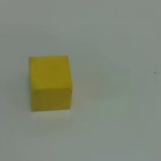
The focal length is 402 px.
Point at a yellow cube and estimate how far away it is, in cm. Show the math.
Location: (51, 82)
Endpoints: (50, 56), (51, 110)
Size in the image = sqrt((51 - 50)^2 + (110 - 56)^2) = 54 px
Physical size: about 5.3 cm
Depth = focal length * physical size / size in the image = 402 * 5.3 / 54 = 39.5 cm
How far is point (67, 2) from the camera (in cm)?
48.7
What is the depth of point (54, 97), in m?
0.39
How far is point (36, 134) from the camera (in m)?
0.39
